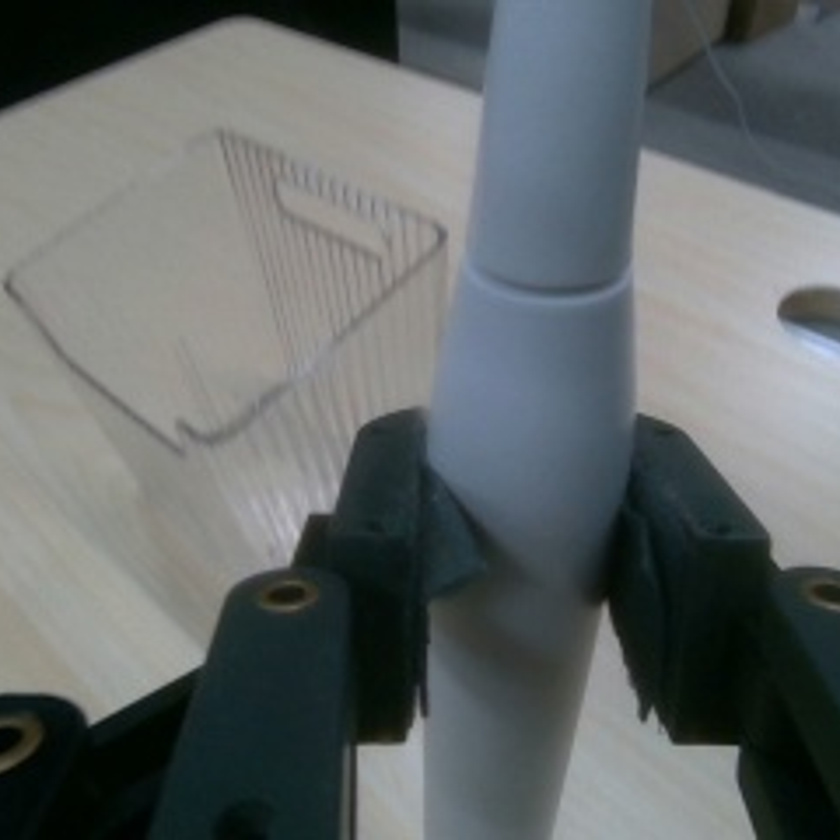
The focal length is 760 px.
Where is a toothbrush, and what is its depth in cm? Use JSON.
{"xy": [540, 351], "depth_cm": 7.8}
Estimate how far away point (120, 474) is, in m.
0.310
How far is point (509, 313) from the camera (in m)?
0.077
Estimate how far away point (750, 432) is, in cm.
30.9
